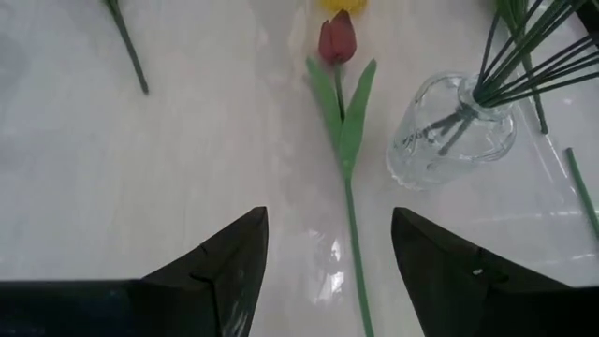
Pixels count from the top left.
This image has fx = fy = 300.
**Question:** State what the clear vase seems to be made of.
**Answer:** It seems to be made of clear glass or plastic.

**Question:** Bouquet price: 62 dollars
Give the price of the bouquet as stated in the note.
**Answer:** 62 dollars

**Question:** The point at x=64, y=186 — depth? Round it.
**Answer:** around 9 in

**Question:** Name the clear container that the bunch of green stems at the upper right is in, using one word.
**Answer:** Vase

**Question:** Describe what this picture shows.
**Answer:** A black two-fingered gripper is over a pale surface where a red tulip with green leaves lies near a clear vase holding several green stems.

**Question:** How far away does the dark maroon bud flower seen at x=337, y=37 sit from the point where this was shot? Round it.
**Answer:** around 11 in

